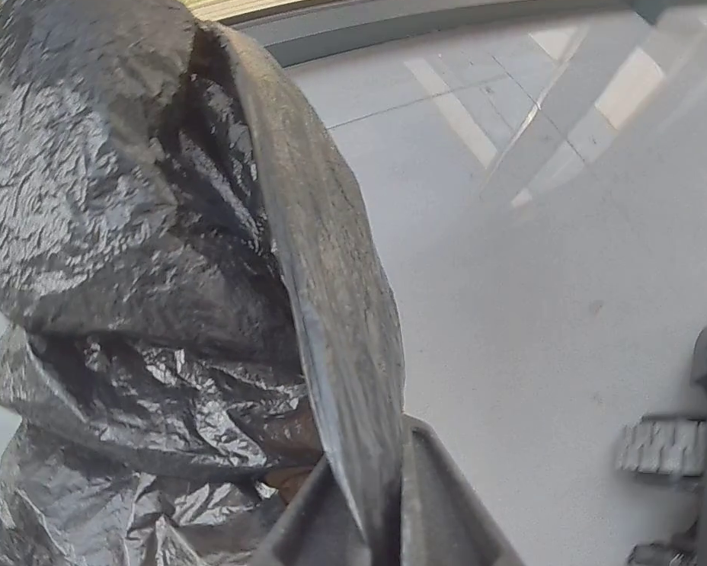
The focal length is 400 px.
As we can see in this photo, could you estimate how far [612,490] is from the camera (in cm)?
41.1

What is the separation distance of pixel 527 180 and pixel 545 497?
422mm

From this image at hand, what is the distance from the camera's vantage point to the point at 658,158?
0.59 metres

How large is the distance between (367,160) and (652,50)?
0.85 metres

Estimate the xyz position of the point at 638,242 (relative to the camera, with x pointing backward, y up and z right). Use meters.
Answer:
(-0.525, 0.050, 0.442)

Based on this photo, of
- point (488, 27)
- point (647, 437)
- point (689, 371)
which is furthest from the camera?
point (488, 27)

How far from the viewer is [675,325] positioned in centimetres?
48.8

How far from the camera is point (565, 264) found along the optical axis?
1.637 feet

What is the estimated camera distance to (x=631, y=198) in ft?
1.80

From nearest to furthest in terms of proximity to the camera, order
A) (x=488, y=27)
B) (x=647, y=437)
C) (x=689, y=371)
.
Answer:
1. (x=647, y=437)
2. (x=689, y=371)
3. (x=488, y=27)

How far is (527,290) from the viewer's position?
482mm

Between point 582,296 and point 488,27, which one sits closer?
point 582,296

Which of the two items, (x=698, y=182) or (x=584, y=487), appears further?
(x=698, y=182)

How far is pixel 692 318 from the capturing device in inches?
19.41

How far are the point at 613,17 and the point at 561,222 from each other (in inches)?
28.42

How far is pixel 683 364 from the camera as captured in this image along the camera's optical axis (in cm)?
47.0

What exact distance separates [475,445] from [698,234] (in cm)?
54.4

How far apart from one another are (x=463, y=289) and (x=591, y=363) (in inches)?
7.77

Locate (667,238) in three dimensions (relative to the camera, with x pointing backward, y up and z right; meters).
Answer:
(-0.534, 0.056, 0.513)

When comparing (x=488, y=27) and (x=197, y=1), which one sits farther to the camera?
(x=488, y=27)

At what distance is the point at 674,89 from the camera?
67.3 centimetres

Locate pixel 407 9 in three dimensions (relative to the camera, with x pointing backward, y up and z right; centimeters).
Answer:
(-56.6, 45.9, 9.0)

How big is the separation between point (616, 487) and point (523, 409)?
0.559 ft
